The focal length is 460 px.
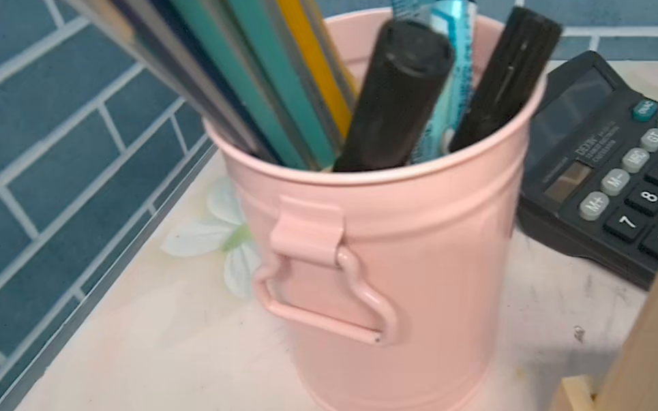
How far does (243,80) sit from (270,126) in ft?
0.04

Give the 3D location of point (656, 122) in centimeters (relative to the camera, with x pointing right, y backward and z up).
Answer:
(18.0, -25.1, 4.1)

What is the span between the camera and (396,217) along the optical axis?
0.350ft

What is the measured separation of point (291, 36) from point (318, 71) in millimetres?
10

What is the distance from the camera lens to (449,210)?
11.0cm

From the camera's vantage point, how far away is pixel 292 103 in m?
0.11

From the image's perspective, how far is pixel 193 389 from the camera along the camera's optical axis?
0.20m

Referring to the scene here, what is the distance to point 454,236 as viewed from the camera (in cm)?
11.6

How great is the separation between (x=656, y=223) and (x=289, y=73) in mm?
189

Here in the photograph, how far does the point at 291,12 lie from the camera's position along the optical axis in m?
0.10

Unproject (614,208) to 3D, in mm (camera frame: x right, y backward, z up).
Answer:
(134, -210, -2)

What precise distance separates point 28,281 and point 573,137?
0.34m

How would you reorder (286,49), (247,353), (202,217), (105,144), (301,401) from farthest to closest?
(105,144)
(202,217)
(247,353)
(301,401)
(286,49)

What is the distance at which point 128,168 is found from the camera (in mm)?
377

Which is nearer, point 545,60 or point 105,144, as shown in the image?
point 545,60

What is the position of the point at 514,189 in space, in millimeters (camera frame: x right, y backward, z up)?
(52, -128, 3)

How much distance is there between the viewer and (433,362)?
5.68 inches

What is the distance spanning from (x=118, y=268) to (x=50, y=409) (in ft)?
0.34

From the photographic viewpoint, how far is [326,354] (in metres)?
0.15

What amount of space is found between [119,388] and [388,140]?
0.18m

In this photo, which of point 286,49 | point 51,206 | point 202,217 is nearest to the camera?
point 286,49

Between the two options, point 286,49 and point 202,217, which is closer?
point 286,49
